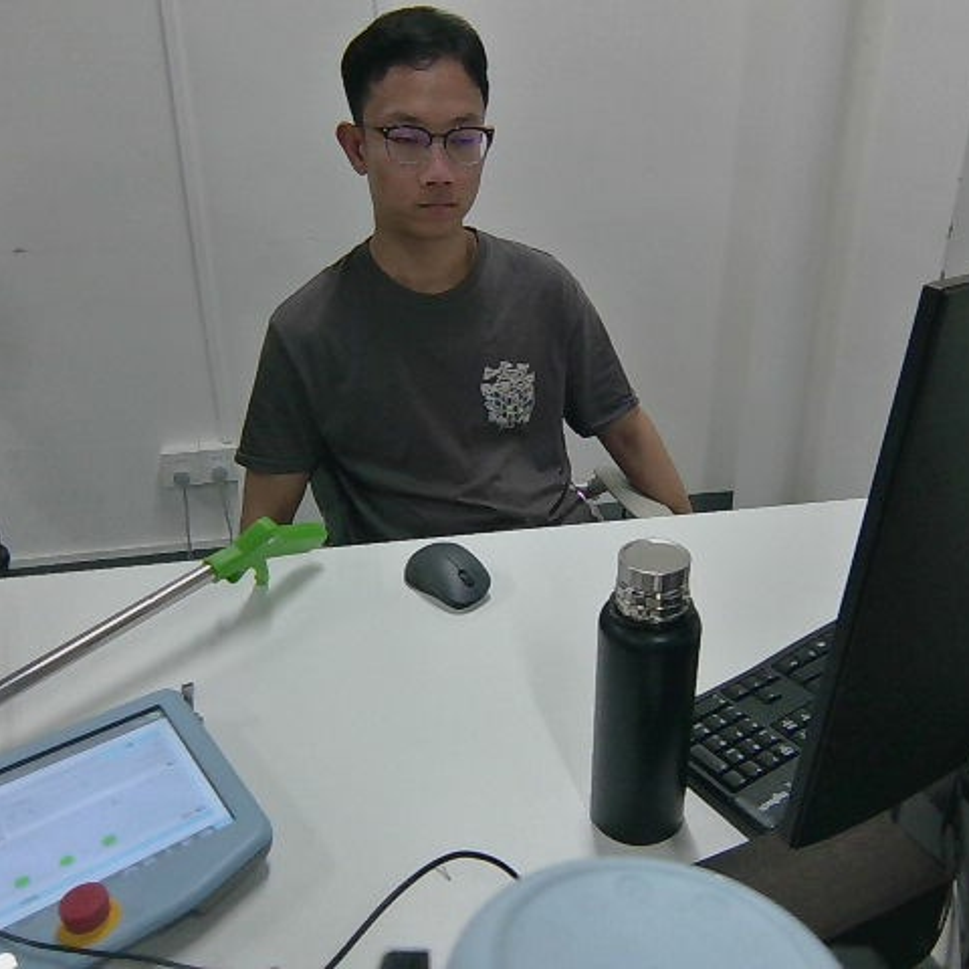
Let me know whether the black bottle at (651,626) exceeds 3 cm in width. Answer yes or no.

yes

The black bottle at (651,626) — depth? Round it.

61 cm

